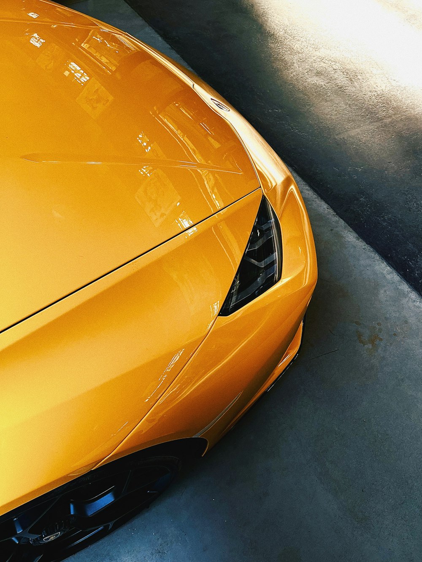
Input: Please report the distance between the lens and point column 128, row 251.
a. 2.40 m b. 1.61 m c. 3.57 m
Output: a.
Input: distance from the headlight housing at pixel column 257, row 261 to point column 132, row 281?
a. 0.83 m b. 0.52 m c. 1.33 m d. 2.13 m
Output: b.
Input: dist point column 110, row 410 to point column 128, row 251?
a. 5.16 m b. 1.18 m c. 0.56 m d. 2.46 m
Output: c.
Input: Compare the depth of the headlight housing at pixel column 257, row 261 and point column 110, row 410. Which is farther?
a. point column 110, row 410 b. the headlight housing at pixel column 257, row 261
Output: b.
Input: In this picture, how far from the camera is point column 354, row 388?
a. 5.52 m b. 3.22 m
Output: b.
